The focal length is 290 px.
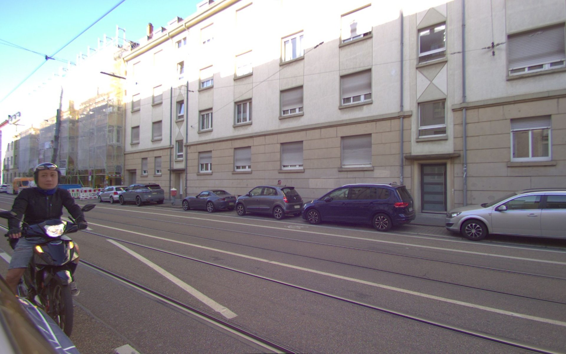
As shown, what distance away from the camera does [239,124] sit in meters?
20.9

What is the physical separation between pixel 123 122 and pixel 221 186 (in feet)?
55.3

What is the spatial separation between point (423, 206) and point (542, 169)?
4.41 meters

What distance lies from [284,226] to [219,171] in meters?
11.7

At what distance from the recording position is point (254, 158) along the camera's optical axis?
63.9ft

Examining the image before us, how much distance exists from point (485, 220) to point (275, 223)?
280 inches

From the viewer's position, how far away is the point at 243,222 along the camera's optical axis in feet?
39.6

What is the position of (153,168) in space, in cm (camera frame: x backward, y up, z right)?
(-2748, 64, -1167)

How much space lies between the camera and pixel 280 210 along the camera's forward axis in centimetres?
1346

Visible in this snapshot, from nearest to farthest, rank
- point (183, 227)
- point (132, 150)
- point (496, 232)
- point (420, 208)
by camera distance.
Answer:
point (496, 232) → point (183, 227) → point (420, 208) → point (132, 150)

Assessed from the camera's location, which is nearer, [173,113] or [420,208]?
[420,208]

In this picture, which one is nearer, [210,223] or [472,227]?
[472,227]

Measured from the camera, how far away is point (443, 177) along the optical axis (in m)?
13.1

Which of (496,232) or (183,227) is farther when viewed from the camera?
(183,227)

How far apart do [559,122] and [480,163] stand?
2.68 m

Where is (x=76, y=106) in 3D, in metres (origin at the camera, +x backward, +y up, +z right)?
(-37.47, 8.59, -25.78)

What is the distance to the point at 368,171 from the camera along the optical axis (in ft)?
48.2

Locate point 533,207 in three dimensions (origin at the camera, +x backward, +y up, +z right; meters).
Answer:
(-7.87, -0.81, 6.82)

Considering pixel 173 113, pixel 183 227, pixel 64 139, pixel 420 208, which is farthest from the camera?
pixel 64 139

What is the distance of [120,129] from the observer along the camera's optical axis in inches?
1214

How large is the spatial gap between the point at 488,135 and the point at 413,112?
3.08 metres

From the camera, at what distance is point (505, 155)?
11.3 metres

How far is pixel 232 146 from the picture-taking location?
68.8ft
